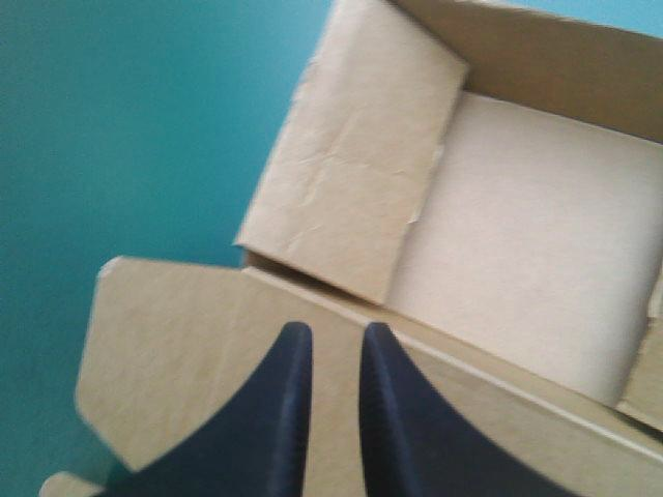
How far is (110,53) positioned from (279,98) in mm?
174

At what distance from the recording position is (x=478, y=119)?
356 millimetres

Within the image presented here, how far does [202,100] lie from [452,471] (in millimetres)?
416

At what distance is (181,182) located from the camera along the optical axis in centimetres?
42.4

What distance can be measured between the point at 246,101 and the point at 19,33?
0.26 meters

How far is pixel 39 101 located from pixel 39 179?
0.08 m

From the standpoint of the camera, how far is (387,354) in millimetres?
101

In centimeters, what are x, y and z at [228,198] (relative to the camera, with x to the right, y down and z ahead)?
(-8.2, -2.1, 41.1)

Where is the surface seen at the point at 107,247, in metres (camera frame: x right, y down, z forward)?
(-0.184, 0.019, 0.426)

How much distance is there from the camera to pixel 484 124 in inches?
13.95

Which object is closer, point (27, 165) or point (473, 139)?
point (473, 139)

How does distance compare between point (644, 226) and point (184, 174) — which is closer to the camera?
point (644, 226)

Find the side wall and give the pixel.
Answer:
(351, 155)

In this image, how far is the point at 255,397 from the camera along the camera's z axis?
0.09 meters

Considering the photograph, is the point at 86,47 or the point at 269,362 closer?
the point at 269,362

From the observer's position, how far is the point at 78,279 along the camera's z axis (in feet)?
1.40

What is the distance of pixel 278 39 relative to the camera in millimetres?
436

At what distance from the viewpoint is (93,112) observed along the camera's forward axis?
46.1 cm
